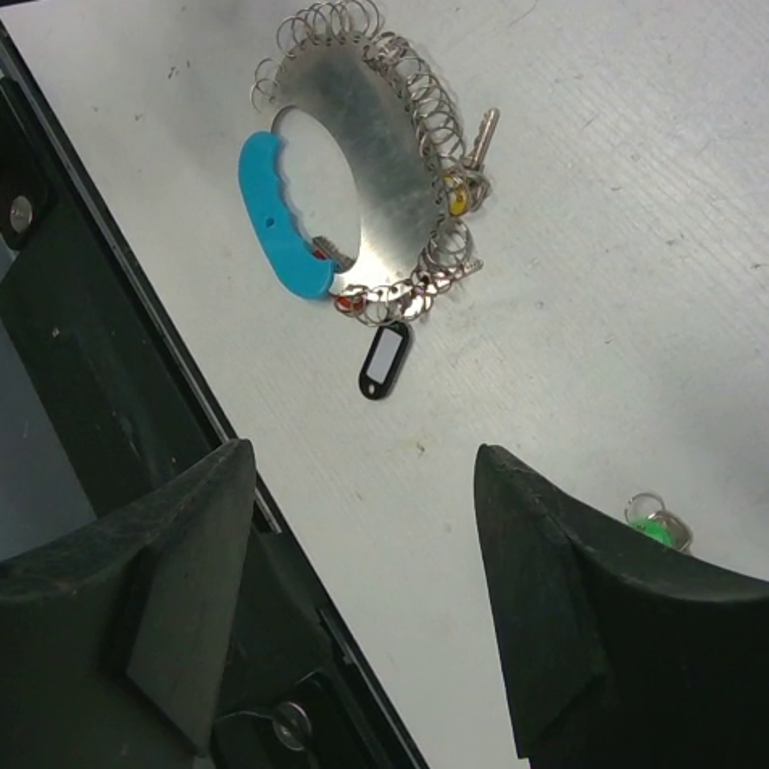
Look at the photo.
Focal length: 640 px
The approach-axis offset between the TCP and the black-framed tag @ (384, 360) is 16.0cm.
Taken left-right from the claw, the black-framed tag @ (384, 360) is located 0.8cm right.
